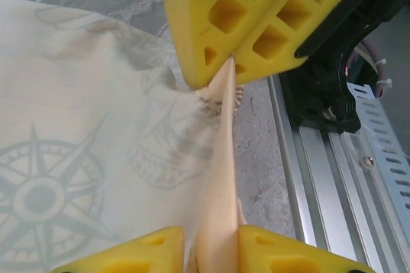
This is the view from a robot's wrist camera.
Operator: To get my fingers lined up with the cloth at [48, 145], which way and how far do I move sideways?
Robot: 3.7 in left to line up with the cloth at [48, 145].
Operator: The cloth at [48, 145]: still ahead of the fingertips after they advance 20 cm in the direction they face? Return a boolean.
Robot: false
